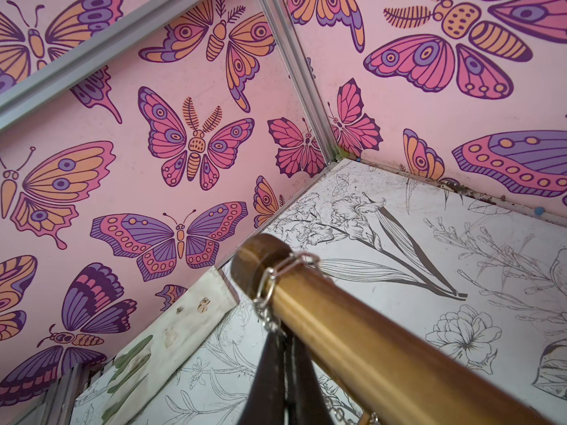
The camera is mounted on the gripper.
Please verify whether the lens is less than 20 centimeters from the spot at (150, 166).
no
How far from the camera would you say the spot at (119, 156) is? Measure in centimeters. Answer in a sentence.
From the viewpoint of this photo, the spot at (119, 156) is 42.1 centimeters away.
Please report the distance between the lens and the spot at (129, 60). Measure in centimeters. Answer in a sentence.
From where the picture was taken, the spot at (129, 60) is about 38.4 centimeters away.
distance camera the spot at (100, 306)
Measure in centimeters. Answer in a sentence.
In this image, the depth of the spot at (100, 306) is roughly 49.4 centimeters.
How far does the camera sit from the spot at (397, 62)? Measure in centimeters. Answer in a sentence.
Looking through the camera, the spot at (397, 62) is about 33.9 centimeters away.
Who is nearer to the camera, the spot at (128, 333) or the spot at (38, 296)? Answer in a sentence.
Comparing the spot at (128, 333) with the spot at (38, 296), the nearer to the camera is the spot at (38, 296).
How far does the spot at (129, 60) sit from the spot at (119, 156)? Measure in centimeters. Answer in a sentence.
Taking depth into account, the spot at (119, 156) and the spot at (129, 60) are 14.8 centimeters apart.
